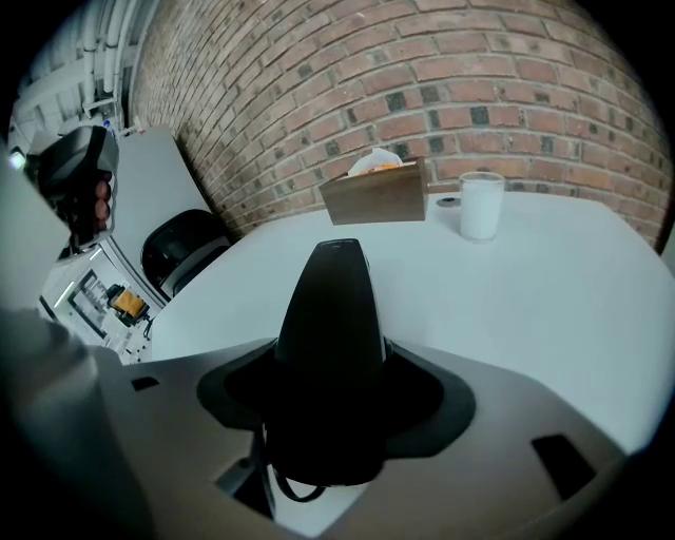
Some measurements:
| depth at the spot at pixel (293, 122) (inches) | 14 |
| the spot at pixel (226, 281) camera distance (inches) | 14 |
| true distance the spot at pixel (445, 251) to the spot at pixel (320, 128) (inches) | 17 |
